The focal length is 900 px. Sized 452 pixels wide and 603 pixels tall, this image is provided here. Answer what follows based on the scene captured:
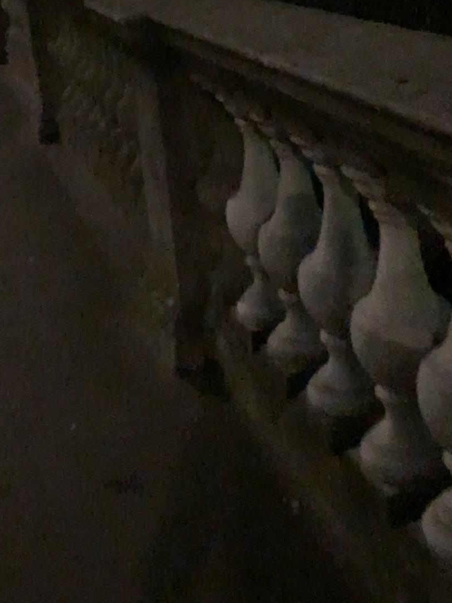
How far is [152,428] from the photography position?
2469 mm

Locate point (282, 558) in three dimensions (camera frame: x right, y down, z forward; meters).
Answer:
(0.12, 0.55, 1.94)

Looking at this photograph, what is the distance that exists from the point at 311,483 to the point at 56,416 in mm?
876

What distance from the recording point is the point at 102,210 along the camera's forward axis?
13.4 feet

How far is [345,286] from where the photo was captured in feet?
5.63

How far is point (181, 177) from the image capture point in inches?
100

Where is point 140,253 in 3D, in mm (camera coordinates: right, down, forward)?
(-349, -198, 3637)

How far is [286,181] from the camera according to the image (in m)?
2.08

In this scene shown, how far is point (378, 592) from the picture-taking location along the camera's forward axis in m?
1.73

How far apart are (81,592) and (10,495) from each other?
1.41 ft

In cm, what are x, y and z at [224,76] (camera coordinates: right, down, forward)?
(-1, -51, 203)

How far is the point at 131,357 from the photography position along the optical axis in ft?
9.45

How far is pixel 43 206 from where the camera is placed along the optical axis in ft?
14.2

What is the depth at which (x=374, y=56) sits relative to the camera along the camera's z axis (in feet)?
4.49

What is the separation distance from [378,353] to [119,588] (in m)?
0.77

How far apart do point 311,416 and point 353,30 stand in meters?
0.88
